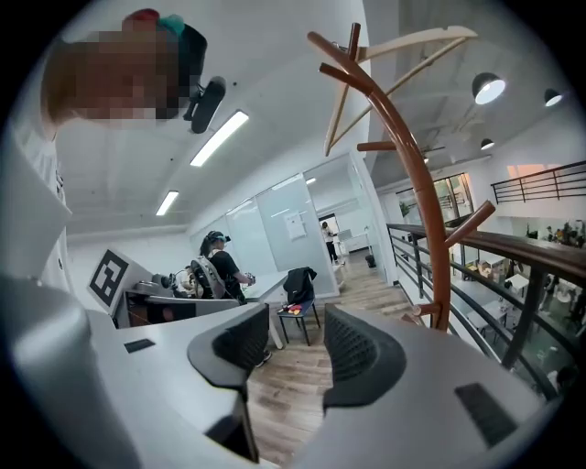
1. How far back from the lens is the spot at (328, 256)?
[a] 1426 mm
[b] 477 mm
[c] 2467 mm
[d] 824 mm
c
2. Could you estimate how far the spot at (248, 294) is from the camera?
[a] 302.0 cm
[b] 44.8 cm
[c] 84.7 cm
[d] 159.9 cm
d
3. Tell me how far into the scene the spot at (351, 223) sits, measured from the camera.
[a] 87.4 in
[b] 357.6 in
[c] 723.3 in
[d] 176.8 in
d
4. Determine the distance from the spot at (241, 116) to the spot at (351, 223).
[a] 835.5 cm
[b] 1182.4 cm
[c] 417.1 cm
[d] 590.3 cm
c
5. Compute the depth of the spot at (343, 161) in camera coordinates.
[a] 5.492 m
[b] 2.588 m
b
